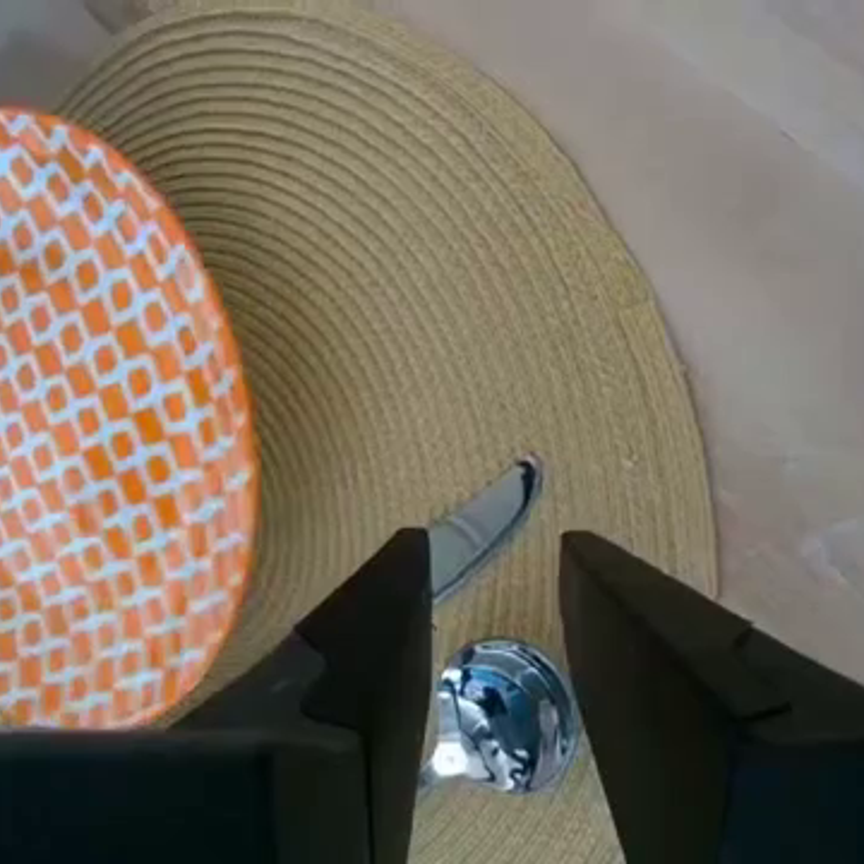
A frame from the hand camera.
Query: Project the fingertip-to-knife vector onto the approach axis: how long is it in millimeters? No need to be exact. Reply in plain English.
Result: 108 mm or so.
Query: Based on the wrist camera image, which vertical direction must the end effector shift to point directly at the tan placemat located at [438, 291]? Reply in plain English.
Result: Up, toward the tan placemat.
Query: What advance is still needed to bring the fingertips level with the tan placemat in millimeters? No need to be exact. Reply in plain English.
Result: 133 mm or so.
